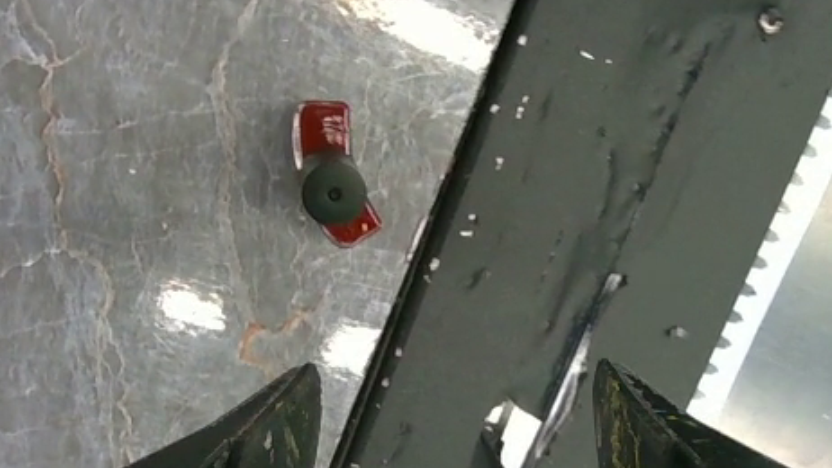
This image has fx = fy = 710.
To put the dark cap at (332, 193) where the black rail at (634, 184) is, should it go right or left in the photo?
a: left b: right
b
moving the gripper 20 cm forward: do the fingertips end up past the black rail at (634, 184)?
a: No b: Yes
b
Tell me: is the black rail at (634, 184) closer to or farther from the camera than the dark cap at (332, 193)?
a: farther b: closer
a
